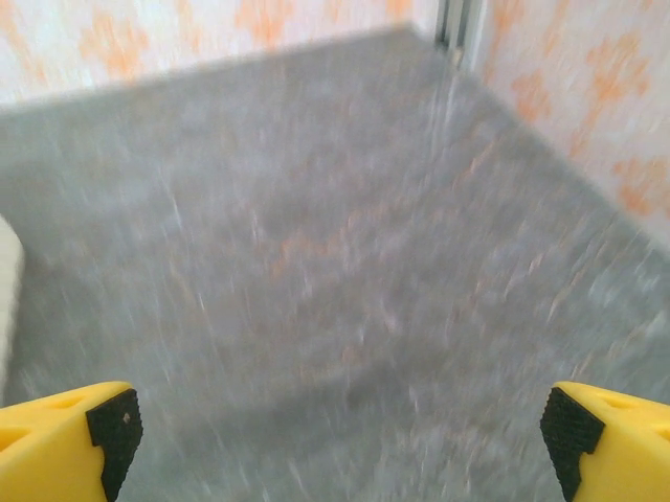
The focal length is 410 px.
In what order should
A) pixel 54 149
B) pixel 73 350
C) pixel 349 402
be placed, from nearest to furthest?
pixel 349 402
pixel 73 350
pixel 54 149

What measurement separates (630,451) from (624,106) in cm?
31.4

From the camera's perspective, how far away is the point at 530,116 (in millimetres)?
394

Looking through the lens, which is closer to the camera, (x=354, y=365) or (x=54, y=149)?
(x=354, y=365)

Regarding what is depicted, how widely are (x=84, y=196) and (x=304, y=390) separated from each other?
0.221m

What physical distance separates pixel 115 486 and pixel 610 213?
0.949 feet

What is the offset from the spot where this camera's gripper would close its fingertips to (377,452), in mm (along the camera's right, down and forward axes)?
(16, 55, 85)

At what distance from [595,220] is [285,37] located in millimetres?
337

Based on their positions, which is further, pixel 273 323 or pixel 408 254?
pixel 408 254

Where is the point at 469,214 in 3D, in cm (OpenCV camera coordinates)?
(8.4, -2.1, 26.4)

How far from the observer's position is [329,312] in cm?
22.4

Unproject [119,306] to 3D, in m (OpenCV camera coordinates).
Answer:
(-0.126, 0.034, 0.233)

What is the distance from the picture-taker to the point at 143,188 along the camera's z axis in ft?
0.971

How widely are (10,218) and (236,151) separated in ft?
0.535

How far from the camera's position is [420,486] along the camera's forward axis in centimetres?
16.9

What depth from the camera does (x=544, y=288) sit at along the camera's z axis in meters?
0.226

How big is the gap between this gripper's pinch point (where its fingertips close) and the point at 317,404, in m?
0.108

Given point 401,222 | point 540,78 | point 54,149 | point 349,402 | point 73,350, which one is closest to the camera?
point 349,402

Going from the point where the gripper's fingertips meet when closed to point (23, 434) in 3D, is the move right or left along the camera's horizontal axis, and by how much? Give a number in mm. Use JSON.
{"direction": "left", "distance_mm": 53}

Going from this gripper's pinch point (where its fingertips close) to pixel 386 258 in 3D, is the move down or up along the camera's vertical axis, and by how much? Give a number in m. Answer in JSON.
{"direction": "up", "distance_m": 0.028}

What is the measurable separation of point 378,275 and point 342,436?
0.090 meters

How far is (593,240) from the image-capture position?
0.246m

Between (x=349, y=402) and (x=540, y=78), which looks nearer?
(x=349, y=402)

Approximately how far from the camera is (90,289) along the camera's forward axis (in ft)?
0.794

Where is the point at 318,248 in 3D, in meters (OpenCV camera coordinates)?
(-0.013, 0.000, 0.253)

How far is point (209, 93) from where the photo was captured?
1.224 ft

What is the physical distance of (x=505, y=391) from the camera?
192 mm
